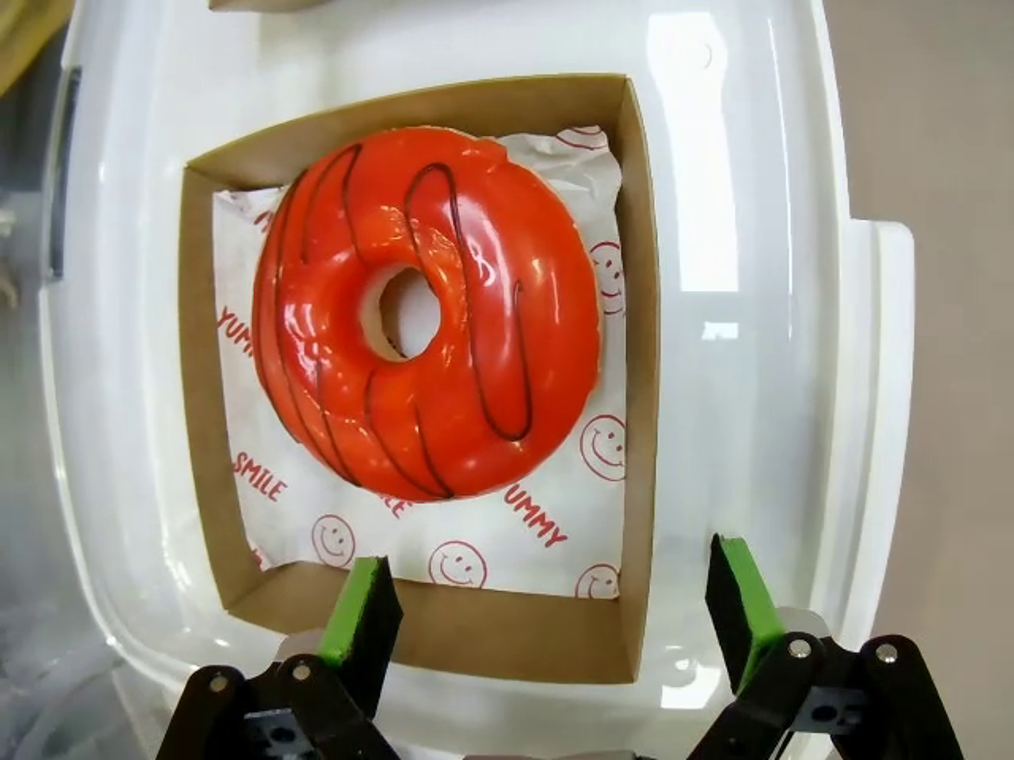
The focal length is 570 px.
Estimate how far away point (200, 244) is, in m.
0.153
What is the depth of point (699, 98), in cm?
13.3
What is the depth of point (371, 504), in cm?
17.2
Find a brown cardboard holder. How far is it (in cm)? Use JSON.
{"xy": [498, 634], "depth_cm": 15.3}
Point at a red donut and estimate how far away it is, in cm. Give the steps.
Position in the image: (452, 420)
Opposite edges: (409, 128), (440, 499)
Size in the image = √((440 - 409)² + (499 - 128)²) = 372 px
True size ≈ 8.7 cm
Depth = focal length · true size / size in the image = 570 · 8.7 / 372 = 13.3 cm
